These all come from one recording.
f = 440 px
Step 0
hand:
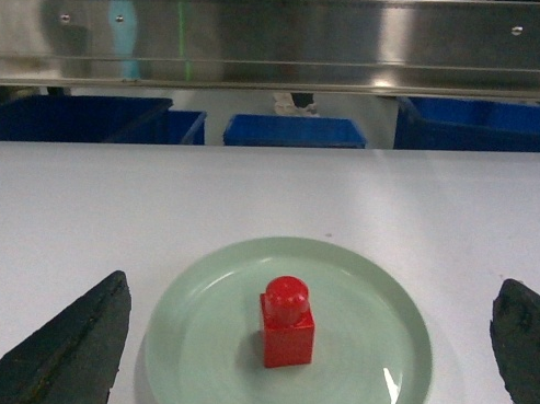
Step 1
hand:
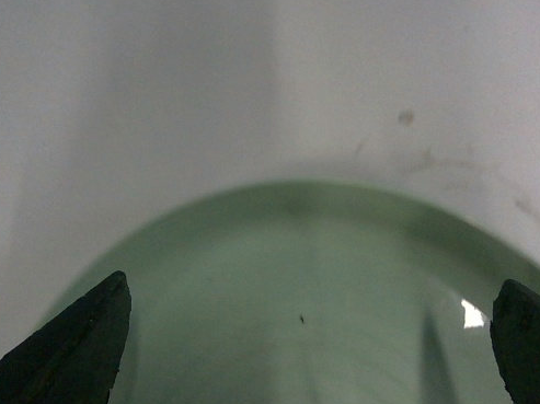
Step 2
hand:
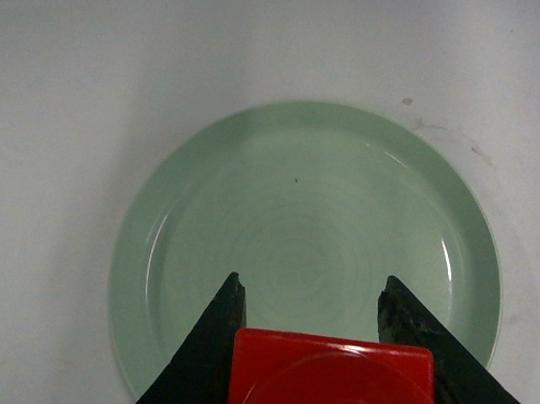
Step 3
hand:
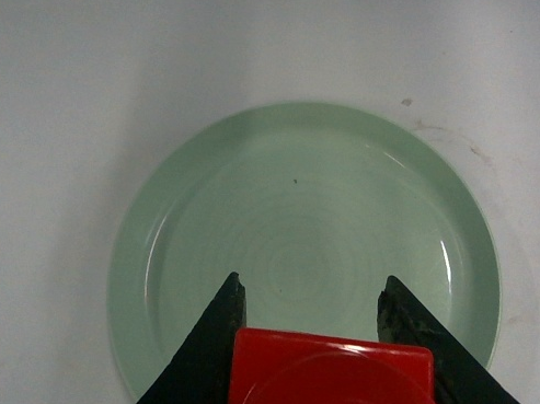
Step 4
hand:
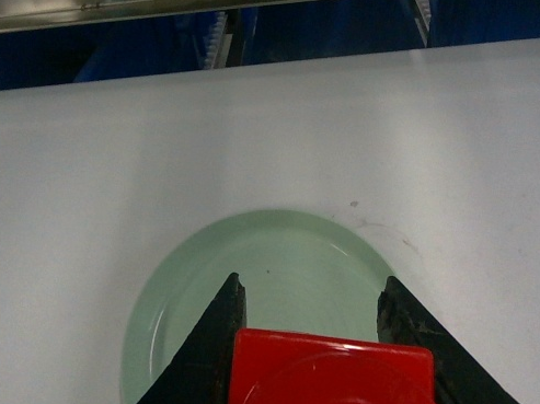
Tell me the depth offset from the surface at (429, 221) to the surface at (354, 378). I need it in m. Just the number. -0.259
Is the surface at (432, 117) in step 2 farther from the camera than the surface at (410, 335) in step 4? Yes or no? Yes.
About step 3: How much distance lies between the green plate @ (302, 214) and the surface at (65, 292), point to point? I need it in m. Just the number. 0.136
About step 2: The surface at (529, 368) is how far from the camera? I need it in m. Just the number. 0.196
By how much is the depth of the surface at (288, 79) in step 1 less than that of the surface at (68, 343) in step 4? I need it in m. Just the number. 0.145
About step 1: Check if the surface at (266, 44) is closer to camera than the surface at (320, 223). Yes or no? No.
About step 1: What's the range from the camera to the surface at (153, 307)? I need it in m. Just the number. 0.141
